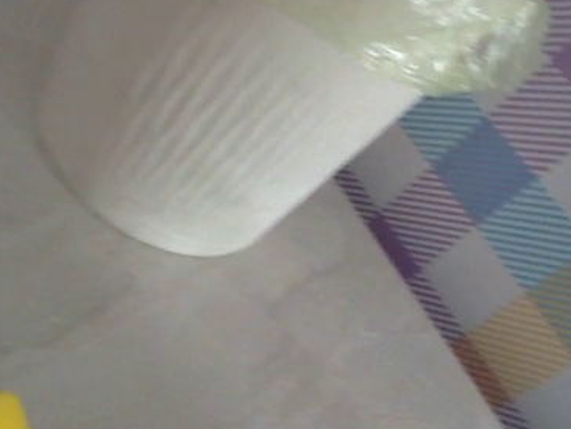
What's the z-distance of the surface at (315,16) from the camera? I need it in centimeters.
approx. 32.5 centimeters

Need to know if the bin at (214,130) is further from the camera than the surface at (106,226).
no

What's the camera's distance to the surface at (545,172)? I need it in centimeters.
approx. 62.0 centimeters

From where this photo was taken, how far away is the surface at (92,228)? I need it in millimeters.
approx. 443 millimeters

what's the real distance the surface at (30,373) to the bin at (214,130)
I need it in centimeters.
approx. 17.4 centimeters

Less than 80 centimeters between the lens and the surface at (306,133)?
yes

